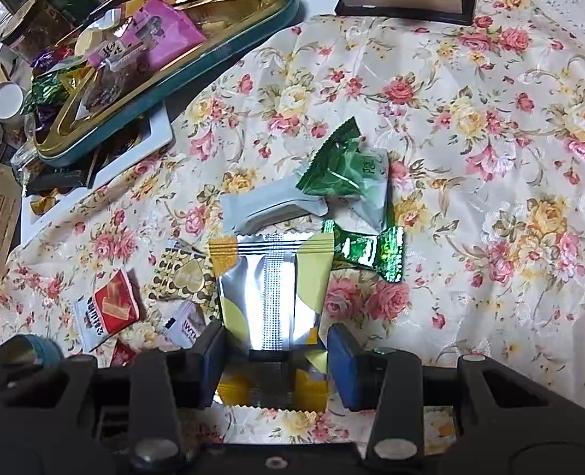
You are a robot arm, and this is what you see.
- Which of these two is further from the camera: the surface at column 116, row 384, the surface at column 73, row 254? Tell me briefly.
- My answer is the surface at column 73, row 254.
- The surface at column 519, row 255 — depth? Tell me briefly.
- About 22.2 cm.
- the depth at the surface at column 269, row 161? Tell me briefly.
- 30.8 cm or so.
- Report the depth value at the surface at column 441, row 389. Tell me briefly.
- Somewhere near 8.7 cm.
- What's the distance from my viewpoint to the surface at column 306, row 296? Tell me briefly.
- About 14.5 cm from the camera.
